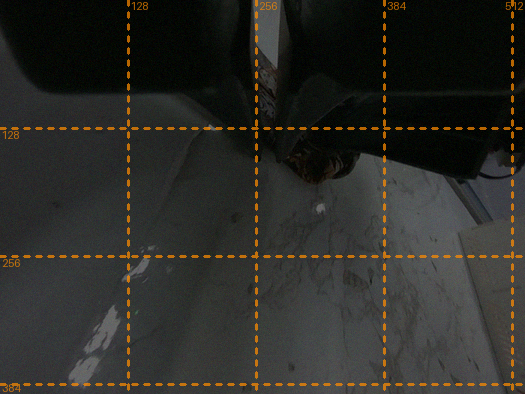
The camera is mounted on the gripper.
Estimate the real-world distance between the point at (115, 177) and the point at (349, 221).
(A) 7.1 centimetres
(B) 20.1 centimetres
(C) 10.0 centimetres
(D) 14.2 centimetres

D

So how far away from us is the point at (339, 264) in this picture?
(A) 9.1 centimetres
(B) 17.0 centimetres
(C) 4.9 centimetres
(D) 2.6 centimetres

B

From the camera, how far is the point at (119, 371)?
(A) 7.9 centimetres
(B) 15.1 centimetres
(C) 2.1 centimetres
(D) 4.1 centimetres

A

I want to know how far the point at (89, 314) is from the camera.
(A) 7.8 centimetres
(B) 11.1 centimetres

A

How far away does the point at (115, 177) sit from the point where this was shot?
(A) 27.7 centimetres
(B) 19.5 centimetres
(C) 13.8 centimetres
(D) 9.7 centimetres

D

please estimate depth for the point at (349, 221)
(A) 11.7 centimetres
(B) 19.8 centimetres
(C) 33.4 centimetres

B

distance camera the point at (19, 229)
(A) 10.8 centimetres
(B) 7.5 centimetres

B

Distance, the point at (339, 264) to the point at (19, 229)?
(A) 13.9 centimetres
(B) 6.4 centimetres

A

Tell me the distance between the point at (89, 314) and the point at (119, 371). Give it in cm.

1.6 centimetres.

